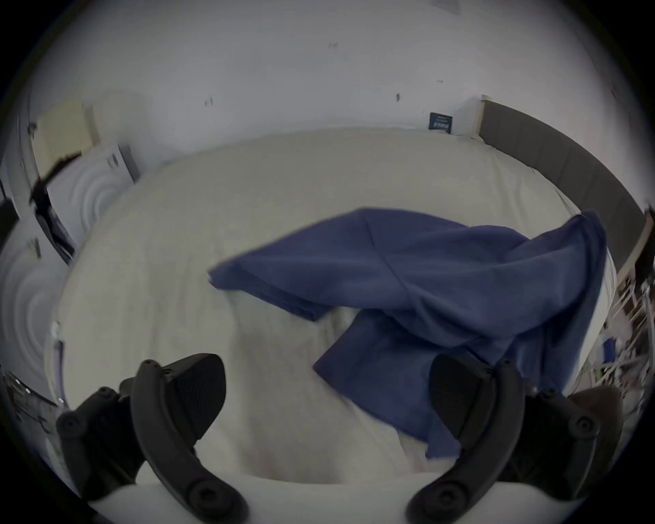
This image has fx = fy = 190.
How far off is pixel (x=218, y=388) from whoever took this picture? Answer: 6.8 cm
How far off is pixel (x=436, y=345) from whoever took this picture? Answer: 13.5 cm
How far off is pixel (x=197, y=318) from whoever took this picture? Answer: 15.5 cm
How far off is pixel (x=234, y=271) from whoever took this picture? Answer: 18.3 cm
